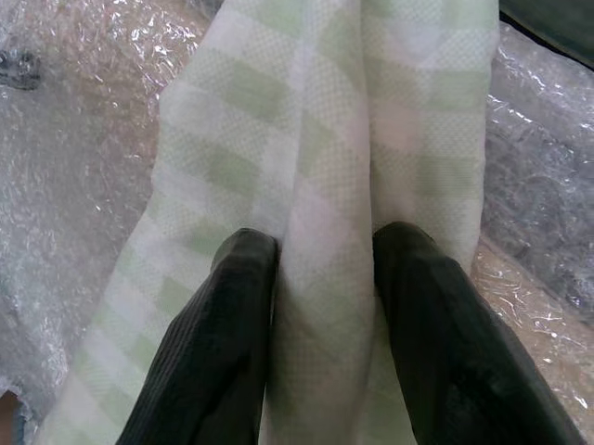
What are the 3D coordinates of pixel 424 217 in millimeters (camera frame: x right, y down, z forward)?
(31, 0, 92)

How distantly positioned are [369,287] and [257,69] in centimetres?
6.0

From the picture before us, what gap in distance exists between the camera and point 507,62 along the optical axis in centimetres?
9.0

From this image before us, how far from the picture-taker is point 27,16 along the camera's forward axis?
0.144 meters

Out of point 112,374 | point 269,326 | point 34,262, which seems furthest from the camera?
point 34,262

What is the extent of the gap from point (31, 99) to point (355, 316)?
161 millimetres

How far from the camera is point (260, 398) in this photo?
67mm

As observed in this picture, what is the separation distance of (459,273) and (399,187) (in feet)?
0.096

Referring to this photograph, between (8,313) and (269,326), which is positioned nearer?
(269,326)

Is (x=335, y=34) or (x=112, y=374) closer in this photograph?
(x=335, y=34)

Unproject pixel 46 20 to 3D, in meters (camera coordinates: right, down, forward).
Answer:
(-0.094, -0.074, 0.139)

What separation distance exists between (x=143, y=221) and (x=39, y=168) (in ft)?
0.235

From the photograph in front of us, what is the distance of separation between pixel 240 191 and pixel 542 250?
0.077 metres

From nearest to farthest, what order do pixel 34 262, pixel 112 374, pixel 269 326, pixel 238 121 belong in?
1. pixel 269 326
2. pixel 238 121
3. pixel 112 374
4. pixel 34 262

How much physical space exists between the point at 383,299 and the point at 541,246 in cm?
4.5

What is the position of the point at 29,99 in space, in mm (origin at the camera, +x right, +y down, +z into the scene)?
(-111, -49, 154)

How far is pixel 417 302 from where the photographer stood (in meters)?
0.066

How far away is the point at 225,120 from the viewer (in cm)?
9.8

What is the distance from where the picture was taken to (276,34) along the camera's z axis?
0.092 m

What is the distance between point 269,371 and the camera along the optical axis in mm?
76

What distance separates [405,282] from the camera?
0.227ft

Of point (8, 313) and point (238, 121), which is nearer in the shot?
point (238, 121)

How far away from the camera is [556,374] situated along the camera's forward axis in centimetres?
8.9
